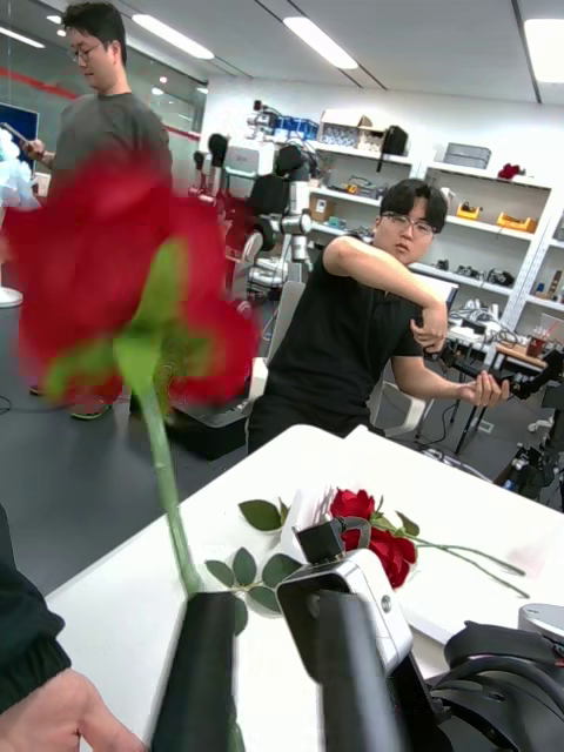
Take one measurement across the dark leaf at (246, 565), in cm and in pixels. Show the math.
Physical size ≈ 3.2 cm
Opposite edges: (233, 570), (255, 563)
Size in the image = √((255 - 233)² + (570 - 563)²) = 23 px
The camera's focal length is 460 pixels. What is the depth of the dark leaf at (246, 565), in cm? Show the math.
Distance from the camera = focal length · physical size / size in the image = 460 · 3.2 / 23 = 64.0 cm
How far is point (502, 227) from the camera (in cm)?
487.2
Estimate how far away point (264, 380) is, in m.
1.415
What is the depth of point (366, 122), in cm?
545.1
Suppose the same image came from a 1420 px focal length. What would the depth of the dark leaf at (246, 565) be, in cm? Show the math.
Distance from the camera = focal length · physical size / size in the image = 1420 · 3.2 / 23 = 197.6 cm
